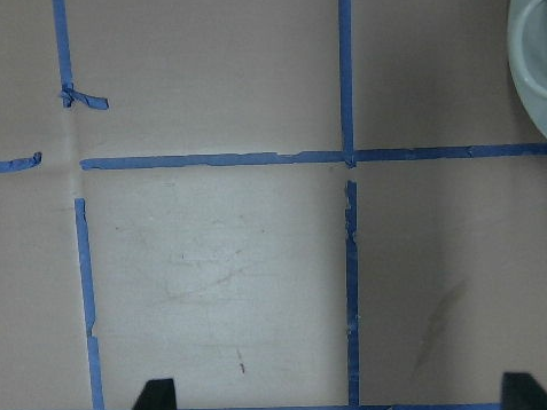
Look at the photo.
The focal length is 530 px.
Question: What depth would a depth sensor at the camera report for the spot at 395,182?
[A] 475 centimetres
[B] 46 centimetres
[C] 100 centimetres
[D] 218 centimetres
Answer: B

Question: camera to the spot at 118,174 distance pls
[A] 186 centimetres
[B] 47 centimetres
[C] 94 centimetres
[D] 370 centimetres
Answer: B

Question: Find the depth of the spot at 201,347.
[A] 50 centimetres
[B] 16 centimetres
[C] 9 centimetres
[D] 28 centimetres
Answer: A

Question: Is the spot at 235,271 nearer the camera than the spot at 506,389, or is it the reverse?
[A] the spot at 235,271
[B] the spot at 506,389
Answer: B

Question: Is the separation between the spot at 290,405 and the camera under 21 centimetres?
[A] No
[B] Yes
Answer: A

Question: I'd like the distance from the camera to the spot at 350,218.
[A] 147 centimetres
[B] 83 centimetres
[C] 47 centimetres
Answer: C

